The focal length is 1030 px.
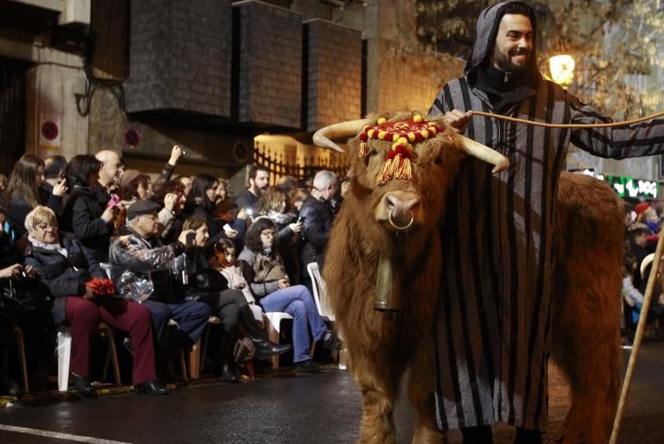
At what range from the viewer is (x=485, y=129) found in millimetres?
5154

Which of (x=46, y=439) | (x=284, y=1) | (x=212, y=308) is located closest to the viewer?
(x=46, y=439)

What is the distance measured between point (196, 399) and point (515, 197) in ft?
14.1

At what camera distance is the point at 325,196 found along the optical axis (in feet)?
37.5

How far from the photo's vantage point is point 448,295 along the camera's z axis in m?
5.12

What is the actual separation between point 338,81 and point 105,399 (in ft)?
45.6

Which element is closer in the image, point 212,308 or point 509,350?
point 509,350

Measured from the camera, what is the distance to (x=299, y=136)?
2241 centimetres

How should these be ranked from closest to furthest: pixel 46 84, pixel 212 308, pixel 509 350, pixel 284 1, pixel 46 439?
pixel 509 350, pixel 46 439, pixel 212 308, pixel 46 84, pixel 284 1

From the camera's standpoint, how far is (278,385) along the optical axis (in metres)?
9.60

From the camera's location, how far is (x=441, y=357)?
5103 mm

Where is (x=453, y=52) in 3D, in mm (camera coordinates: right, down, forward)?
(2904, -4042, 24567)

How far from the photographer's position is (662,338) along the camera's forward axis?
609 inches

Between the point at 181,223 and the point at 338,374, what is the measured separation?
7.31ft

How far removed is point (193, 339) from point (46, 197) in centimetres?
200

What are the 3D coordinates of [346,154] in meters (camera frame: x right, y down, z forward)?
(0.07, -0.34, 5.19)

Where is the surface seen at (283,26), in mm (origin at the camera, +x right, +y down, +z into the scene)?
(-966, -3859, 20361)

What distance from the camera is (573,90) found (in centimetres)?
2380

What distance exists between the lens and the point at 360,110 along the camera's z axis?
2233 centimetres

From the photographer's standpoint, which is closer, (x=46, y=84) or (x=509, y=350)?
(x=509, y=350)

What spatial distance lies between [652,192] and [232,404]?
27092 millimetres

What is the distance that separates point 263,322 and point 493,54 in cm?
603

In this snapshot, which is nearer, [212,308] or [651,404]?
[651,404]
